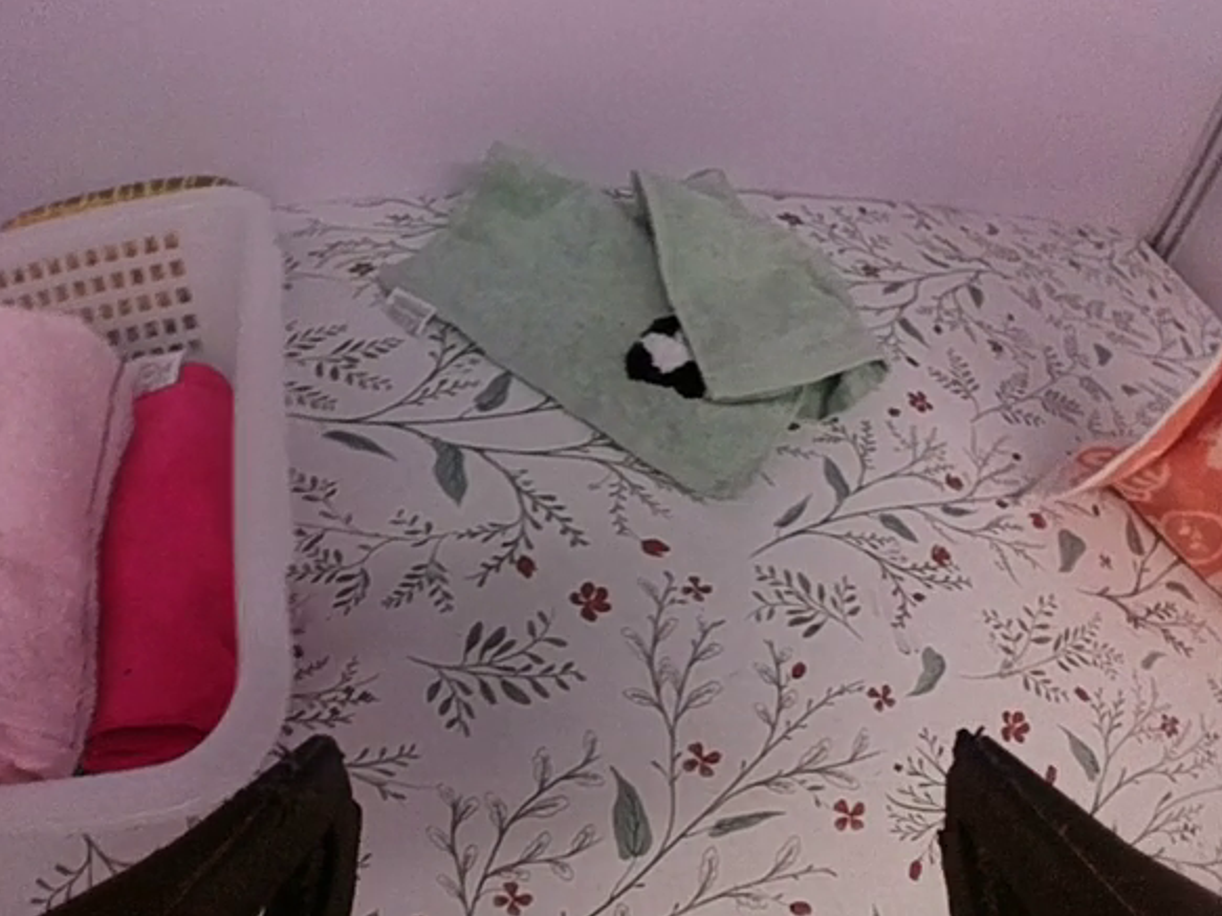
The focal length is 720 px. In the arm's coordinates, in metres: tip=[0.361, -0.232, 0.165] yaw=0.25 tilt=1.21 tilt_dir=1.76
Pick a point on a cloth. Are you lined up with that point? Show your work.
Cloth: pixel (55, 390)
Spot straight below the gripper: (576, 893)
Error right in the image ~ -0.181 m
Error up in the image ~ 0.097 m
Image right, in the arm's axes = (cos(yaw), sin(yaw)) = (cos(0.25), sin(0.25)) = (0.969, 0.247)
Image up, in the arm's axes = (-sin(yaw), cos(yaw)) = (-0.247, 0.969)
Move = error right * image right + error up * image up = -0.181 * (0.969, 0.247) + 0.097 * (-0.247, 0.969) = (-0.199, 0.049) m
New position = tip + move = (0.361, -0.232) + (-0.199, 0.049) = (0.162, -0.183) m
Distance to move = sqrt((-0.199)**2 + 0.049**2) = 0.205 m
Lined up (within 0.02 m)? 0.205 >= 0.02, so no
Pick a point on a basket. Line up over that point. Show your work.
Basket: pixel (177, 271)
Spot straight below the gripper: (576, 893)
Error right in the image ~ -0.207 m
Error up in the image ~ 0.213 m
Image right, in the arm's axes = (cos(yaw), sin(yaw)) = (cos(0.25), sin(0.25)) = (0.969, 0.247)
Image up, in the arm's axes = (-sin(yaw), cos(yaw)) = (-0.247, 0.969)
Move = error right * image right + error up * image up = -0.207 * (0.969, 0.247) + 0.213 * (-0.247, 0.969) = (-0.253, 0.155) m
New position = tip + move = (0.361, -0.232) + (-0.253, 0.155) = (0.108, -0.077) m
Distance to move = sqrt((-0.253)**2 + 0.155**2) = 0.297 m
Lined up to begin with (within 0.02 m)? 0.297 >= 0.02, so no
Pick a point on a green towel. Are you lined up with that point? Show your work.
Green towel: pixel (554, 275)
Spot straight below the gripper: (576, 893)
Error right in the image ~ -0.034 m
Error up in the image ~ 0.321 m
Image right, in the arm's axes = (cos(yaw), sin(yaw)) = (cos(0.25), sin(0.25)) = (0.969, 0.247)
Image up, in the arm's axes = (-sin(yaw), cos(yaw)) = (-0.247, 0.969)
Move = error right * image right + error up * image up = -0.034 * (0.969, 0.247) + 0.321 * (-0.247, 0.969) = (-0.112, 0.303) m
New position = tip + move = (0.361, -0.232) + (-0.112, 0.303) = (0.249, 0.071) m
Distance to move = sqrt((-0.112)**2 + 0.303**2) = 0.323 m
Lined up (within 0.02 m)? 0.323 >= 0.02, so no
